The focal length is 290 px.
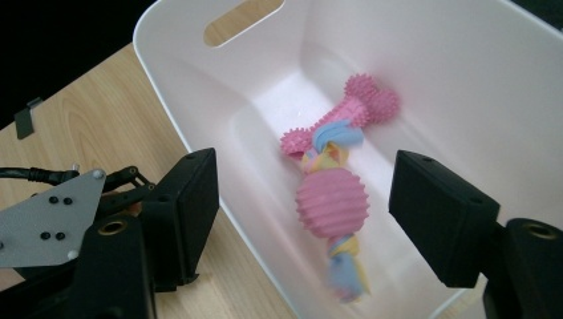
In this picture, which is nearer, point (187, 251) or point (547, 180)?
point (187, 251)

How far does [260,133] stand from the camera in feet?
1.013

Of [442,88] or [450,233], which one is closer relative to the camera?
[450,233]

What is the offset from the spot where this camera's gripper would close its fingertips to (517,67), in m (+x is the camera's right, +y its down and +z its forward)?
(0.128, -0.060, 0.054)

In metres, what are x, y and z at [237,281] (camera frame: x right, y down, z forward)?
(-0.040, 0.111, 0.263)

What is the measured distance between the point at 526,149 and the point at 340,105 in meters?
0.143

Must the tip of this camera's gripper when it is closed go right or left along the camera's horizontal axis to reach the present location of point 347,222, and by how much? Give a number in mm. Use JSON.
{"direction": "right", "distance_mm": 39}

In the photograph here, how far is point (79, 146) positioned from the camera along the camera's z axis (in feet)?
1.139

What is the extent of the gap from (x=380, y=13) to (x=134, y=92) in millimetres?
300

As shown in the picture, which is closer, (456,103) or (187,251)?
(187,251)

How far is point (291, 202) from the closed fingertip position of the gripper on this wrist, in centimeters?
16.9

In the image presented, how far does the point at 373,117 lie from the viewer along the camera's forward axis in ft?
0.893

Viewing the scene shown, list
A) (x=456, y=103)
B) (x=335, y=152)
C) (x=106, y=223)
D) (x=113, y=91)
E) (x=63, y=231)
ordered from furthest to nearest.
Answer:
(x=113, y=91), (x=335, y=152), (x=456, y=103), (x=63, y=231), (x=106, y=223)

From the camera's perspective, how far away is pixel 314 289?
24.8cm

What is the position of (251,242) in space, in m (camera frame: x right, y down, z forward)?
(-0.014, 0.038, 0.133)

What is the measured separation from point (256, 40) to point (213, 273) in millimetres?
223

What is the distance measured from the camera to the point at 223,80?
0.940 ft

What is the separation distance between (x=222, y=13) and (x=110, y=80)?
231mm

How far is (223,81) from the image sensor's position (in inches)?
11.34

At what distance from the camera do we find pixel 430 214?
0.079 metres

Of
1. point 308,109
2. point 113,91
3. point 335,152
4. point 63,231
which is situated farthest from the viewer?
point 113,91

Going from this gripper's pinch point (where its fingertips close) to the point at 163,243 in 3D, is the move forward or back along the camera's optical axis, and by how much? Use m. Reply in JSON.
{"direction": "back", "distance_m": 0.044}

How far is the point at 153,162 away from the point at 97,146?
3.17 inches

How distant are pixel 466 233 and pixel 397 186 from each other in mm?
28

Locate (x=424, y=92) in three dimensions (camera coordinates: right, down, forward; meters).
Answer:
(0.121, -0.056, 0.242)

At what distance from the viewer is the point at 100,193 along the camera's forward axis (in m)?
0.187

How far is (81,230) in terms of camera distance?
0.176 m
